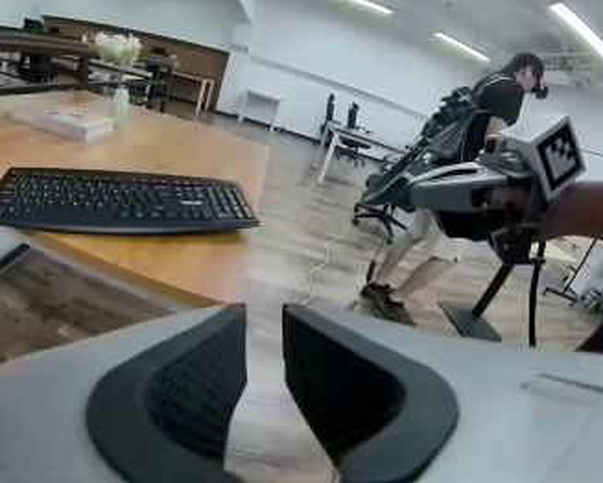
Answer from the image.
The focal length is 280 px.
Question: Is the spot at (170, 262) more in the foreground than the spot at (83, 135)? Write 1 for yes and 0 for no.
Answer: 1

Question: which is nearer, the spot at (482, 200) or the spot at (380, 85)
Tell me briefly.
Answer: The spot at (482, 200) sits closer.

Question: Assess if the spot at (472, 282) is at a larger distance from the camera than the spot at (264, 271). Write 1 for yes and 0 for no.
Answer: 1

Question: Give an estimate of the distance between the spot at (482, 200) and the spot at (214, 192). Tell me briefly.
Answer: My estimate is 17.7 inches.

